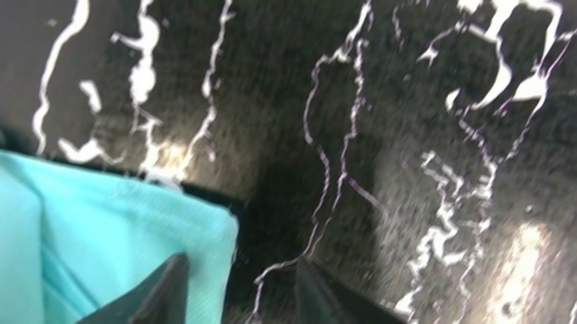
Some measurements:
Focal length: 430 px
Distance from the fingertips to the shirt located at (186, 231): 0.022m.
